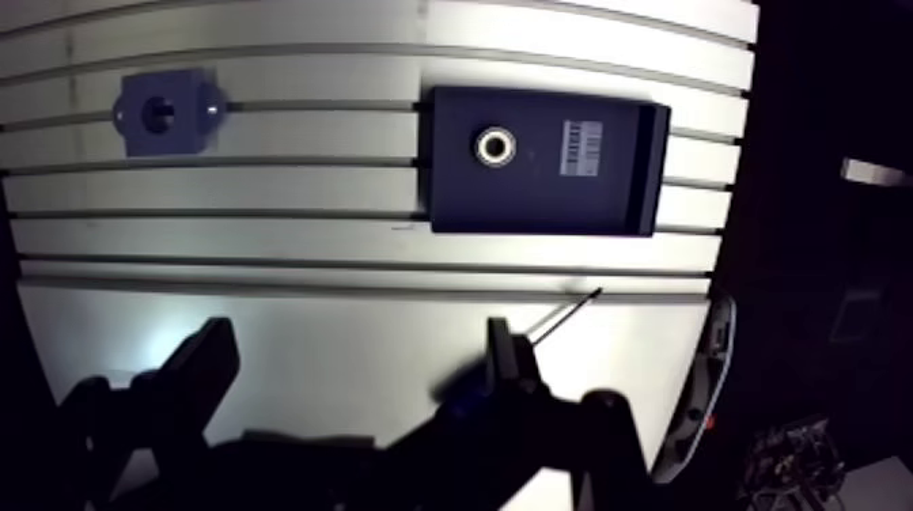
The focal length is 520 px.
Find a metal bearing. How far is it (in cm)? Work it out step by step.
Pixel: (496, 143)
Edge pixels: (495, 127), (495, 167)
Size in pixels = 167 − 127 = 40 px
Actual size ≈ 3.5 cm
Distance = focal length × actual size ÷ size in pixels = 520 × 3.5 ÷ 40 = 45.5 cm
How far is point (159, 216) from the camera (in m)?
0.452
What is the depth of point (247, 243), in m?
0.470
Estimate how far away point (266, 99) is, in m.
0.417
